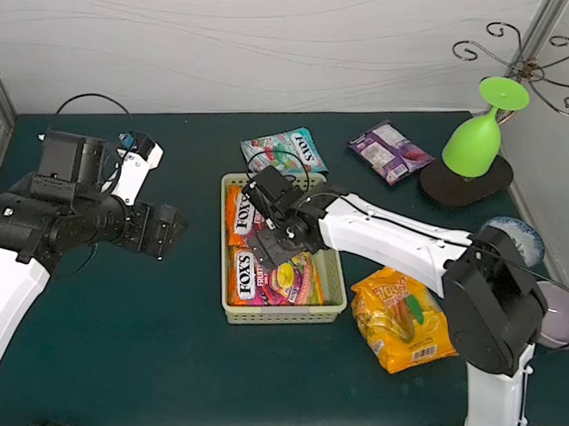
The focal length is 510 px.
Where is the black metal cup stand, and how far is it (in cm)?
(525, 73), 87.8 cm
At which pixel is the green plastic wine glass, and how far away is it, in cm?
(472, 148), 87.3 cm
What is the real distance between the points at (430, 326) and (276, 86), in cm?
62.0
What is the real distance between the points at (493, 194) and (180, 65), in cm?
74.4
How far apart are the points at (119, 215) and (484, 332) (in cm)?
41.8
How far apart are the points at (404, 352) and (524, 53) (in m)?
0.726
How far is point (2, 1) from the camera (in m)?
1.016
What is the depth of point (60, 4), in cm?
102.9
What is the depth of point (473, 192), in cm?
108.9
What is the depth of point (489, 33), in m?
0.933
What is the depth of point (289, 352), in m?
0.886
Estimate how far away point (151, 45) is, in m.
1.125
